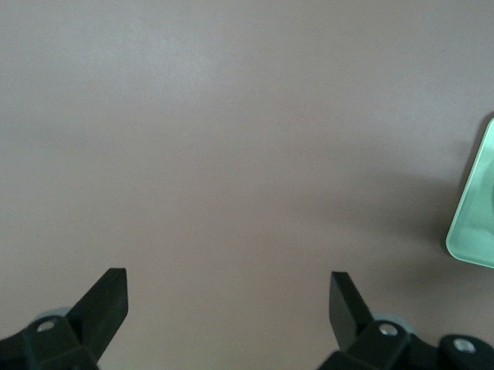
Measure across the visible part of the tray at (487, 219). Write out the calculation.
Real span ≈ 25.1 cm
Opposite edges: (489, 123), (489, 266)
Span in the image = 266 − 123 = 143 px
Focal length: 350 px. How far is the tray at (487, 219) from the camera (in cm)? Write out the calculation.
Distance from the camera = focal length × real span / span in the image = 350 × 25.1 / 143 = 61.4 cm
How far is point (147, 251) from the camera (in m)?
0.630
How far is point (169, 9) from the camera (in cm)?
56.0
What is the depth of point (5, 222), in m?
0.634
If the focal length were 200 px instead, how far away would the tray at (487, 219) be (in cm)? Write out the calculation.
Distance from the camera = focal length × real span / span in the image = 200 × 25.1 / 143 = 35.1 cm
